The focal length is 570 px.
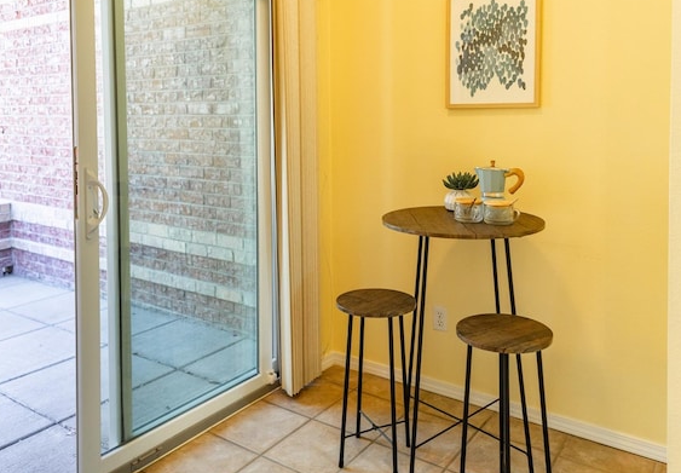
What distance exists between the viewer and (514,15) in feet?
7.84

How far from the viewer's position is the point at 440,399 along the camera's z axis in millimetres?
2792

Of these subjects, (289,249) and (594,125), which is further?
(289,249)

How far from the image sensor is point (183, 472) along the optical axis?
7.22ft

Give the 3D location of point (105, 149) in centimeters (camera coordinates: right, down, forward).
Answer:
(-85, -32, 206)

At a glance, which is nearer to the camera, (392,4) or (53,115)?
(392,4)

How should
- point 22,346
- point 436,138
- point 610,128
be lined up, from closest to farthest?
point 610,128 → point 436,138 → point 22,346

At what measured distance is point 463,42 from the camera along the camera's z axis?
2524 mm

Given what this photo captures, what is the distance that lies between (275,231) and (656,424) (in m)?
1.82

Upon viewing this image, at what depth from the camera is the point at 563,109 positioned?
7.69 feet

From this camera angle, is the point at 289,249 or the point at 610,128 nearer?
the point at 610,128

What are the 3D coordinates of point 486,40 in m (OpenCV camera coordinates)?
(0.64, -0.85, 2.47)

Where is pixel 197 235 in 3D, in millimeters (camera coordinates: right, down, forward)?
(-615, -5, 2449)

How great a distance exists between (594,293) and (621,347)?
24 cm

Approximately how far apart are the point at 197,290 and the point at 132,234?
428 mm

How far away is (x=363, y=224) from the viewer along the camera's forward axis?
2984 millimetres

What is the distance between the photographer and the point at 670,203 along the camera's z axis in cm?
114

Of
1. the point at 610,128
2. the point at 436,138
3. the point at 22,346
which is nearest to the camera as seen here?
the point at 610,128

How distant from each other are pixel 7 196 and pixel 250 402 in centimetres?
333

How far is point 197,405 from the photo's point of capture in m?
2.50

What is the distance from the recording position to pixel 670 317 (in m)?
1.15

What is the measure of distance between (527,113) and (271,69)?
45.9 inches

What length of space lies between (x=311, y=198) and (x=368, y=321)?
0.74m
